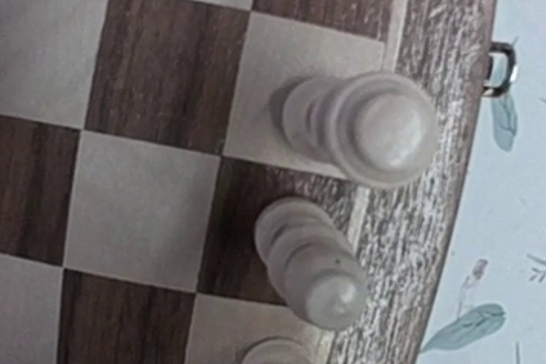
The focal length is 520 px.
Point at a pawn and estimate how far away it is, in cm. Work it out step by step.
Pixel: (367, 125)
Edges: (359, 76), (359, 182)
Apparent size = 182 - 76 = 106 px
Physical size: about 1.3 cm
Distance = focal length * physical size / apparent size = 520 * 1.3 / 106 = 6.4 cm
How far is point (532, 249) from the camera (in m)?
0.144
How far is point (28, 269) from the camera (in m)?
0.107
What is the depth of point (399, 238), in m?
0.114
